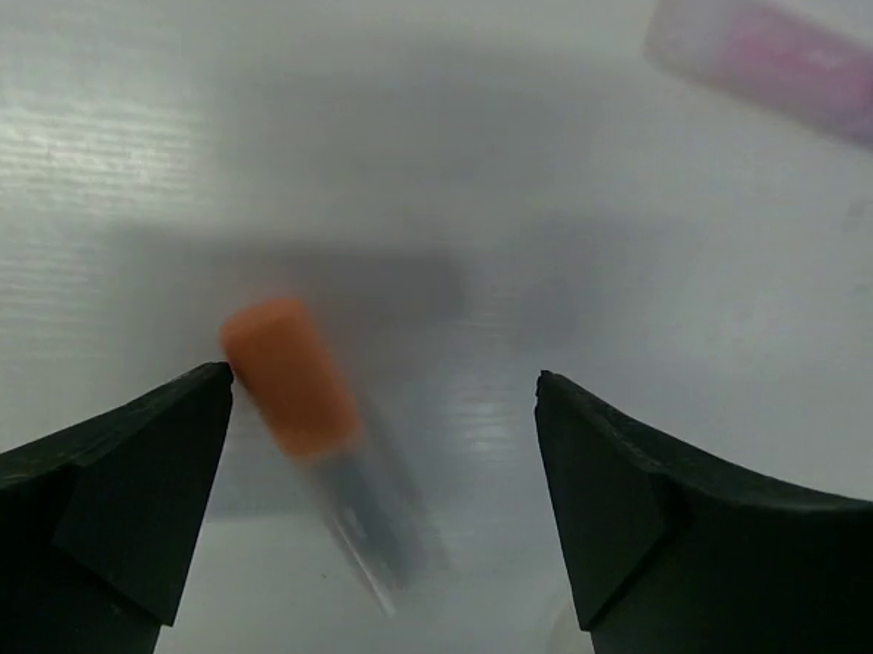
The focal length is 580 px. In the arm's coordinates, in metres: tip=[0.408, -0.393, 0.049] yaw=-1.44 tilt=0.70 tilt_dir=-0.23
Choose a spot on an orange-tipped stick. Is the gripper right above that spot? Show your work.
Orange-tipped stick: pixel (274, 344)
Spot straight below the gripper: (360, 355)
Offset right in the picture ≈ -0.025 m
Offset up in the picture ≈ 0.009 m
Picture right, in the arm's axes = (cos(yaw), sin(yaw)) = (cos(-1.44), sin(-1.44)) = (0.130, -0.991)
Picture up, in the arm's axes = (-sin(yaw), cos(yaw)) = (0.991, 0.130)
Move = offset right * picture right + offset up * picture up = -0.025 * (0.130, -0.991) + 0.009 * (0.991, 0.130) = (0.006, 0.026) m
Target = tip + move = (0.408, -0.393) + (0.006, 0.026) = (0.414, -0.367) m
Distance to move = sqrt(0.006^2 + 0.026^2) = 0.027 m
Lined up (within 0.02 m)? 0.027 >= 0.02, so no
